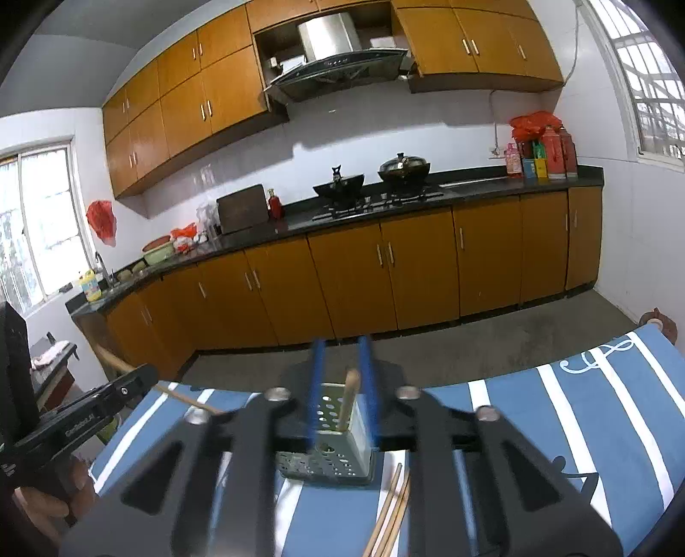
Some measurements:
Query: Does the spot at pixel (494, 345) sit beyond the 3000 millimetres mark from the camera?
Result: nope
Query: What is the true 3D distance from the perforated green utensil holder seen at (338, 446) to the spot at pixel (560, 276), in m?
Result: Estimated: 1.726 metres.
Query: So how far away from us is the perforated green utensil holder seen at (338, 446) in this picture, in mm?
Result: Close to 213 millimetres.
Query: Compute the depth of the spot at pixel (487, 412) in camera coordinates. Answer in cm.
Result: Looks like 6.7 centimetres.
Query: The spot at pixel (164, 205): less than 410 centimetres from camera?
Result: yep
